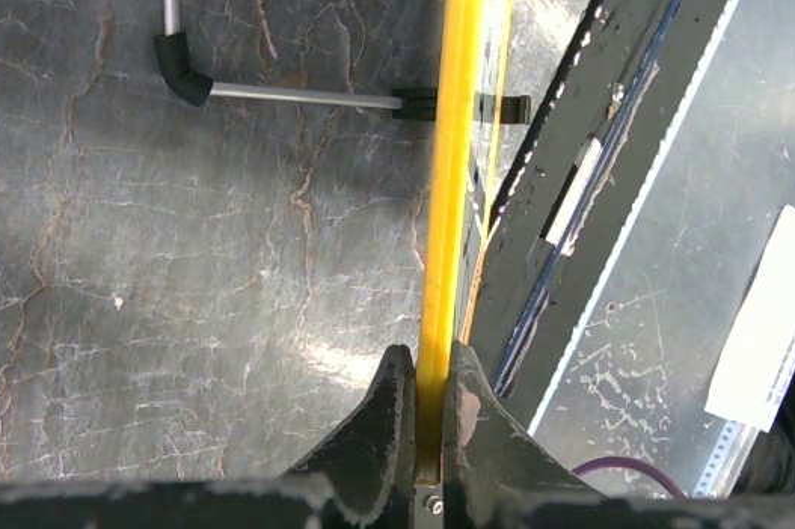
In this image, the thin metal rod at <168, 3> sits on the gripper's left.
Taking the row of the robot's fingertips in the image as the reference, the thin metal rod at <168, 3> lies above it.
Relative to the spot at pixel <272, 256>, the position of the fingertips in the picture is lower.
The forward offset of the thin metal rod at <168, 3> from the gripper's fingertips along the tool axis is 0.130 m.
